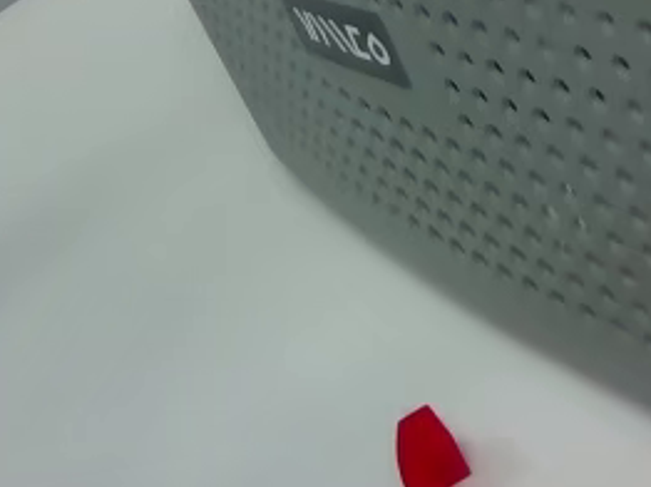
Where along the depth axis is the spot at pixel (x=43, y=321), counting from the camera in cm?

54.0 cm or so.

The spot at pixel (x=354, y=393) is how far from the spot at pixel (x=53, y=475) in cm?

~10.2 cm

Find the depth of the spot at pixel (x=207, y=468). Use cm.

The camera is 44.2 cm from the spot at pixel (x=207, y=468).

At what distance from the camera does the spot at pixel (x=53, y=475) appear in cm?

46.8 cm.

